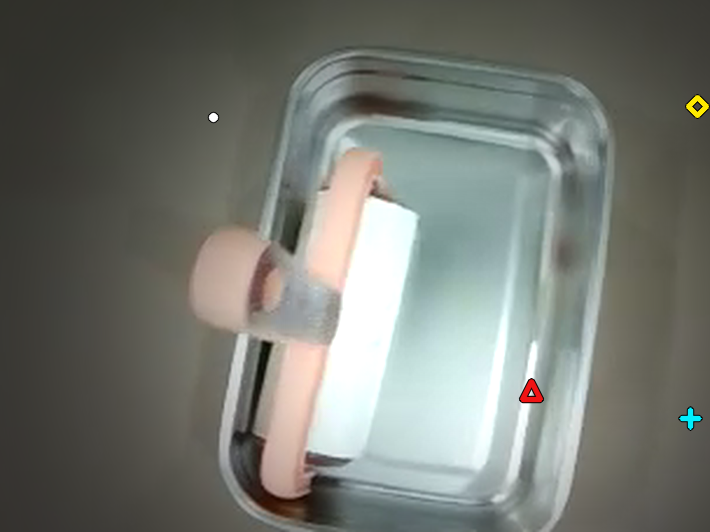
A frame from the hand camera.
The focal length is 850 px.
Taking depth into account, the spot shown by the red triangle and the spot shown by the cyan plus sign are 0.07 meters apart.
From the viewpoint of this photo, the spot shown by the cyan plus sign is 0.35 meters away.
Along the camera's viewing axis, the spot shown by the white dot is 0.38 meters out.
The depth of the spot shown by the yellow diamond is 0.36 meters.
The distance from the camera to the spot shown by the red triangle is 0.35 meters.
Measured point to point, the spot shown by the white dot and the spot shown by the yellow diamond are 0.22 meters apart.
